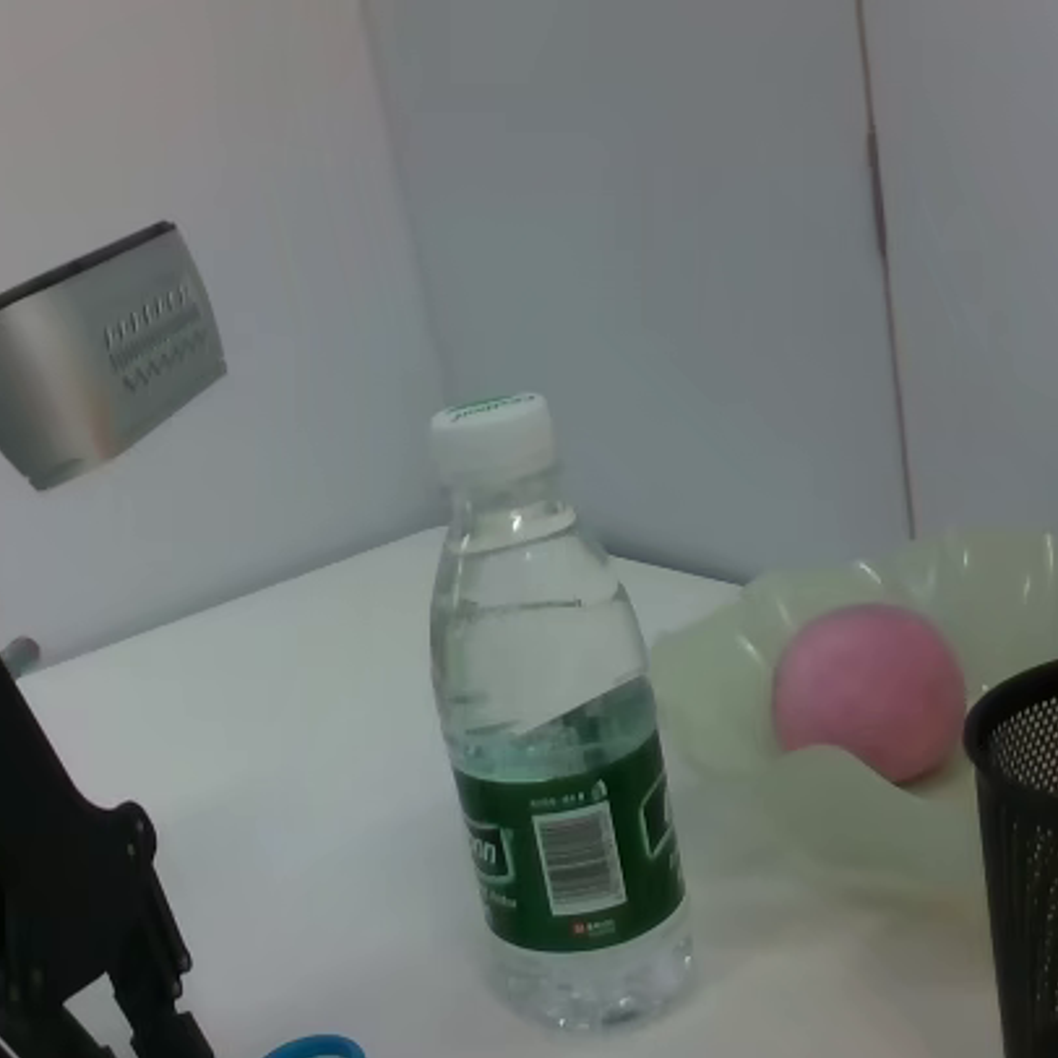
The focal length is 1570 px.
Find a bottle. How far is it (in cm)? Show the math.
Position in the image: (540, 652)
Edges: (495, 399), (599, 1026)
Size in the image = √((599 - 495)² + (1026 - 399)²) = 636 px
Actual size ≈ 18.0 cm
Depth = focal length × actual size / size in the image = 1570 × 18.0 / 636 = 44.4 cm
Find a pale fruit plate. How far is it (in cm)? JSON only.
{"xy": [1015, 600], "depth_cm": 58.0}
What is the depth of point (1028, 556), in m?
0.581
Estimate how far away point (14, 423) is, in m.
0.356
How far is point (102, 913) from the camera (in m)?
0.410
